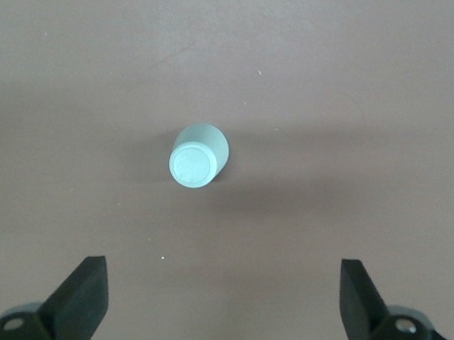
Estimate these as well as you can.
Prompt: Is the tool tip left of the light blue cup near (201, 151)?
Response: no

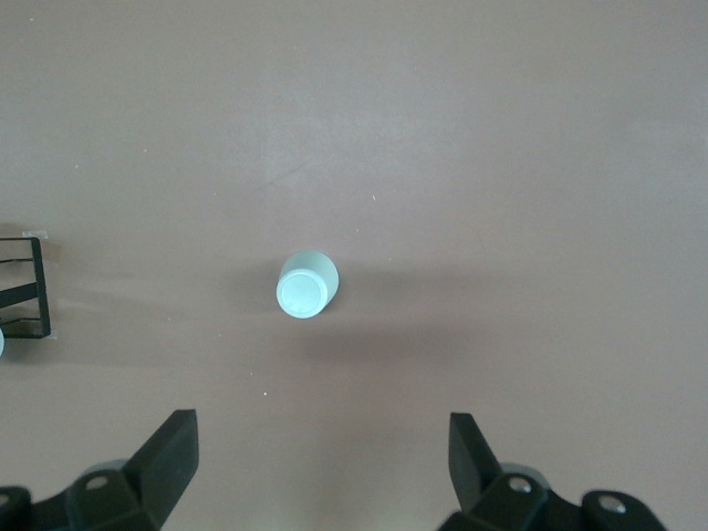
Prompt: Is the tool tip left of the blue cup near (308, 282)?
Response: no

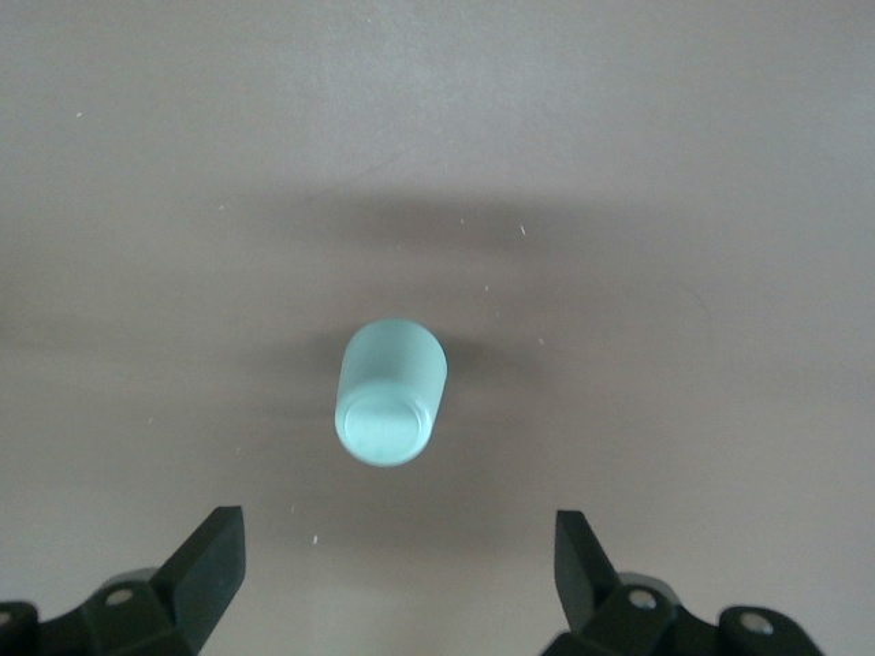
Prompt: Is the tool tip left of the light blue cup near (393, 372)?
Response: no

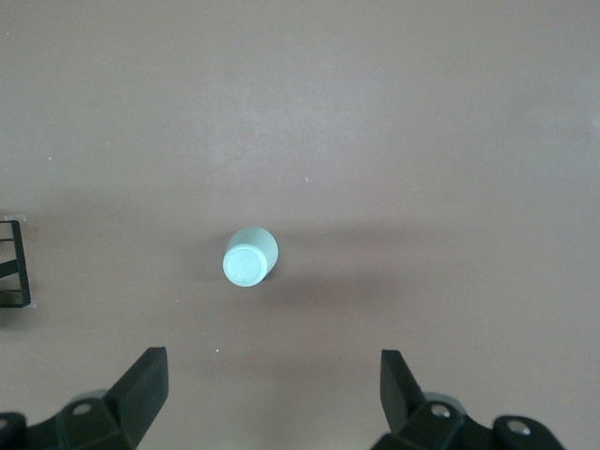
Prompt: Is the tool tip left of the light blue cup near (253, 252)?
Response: no

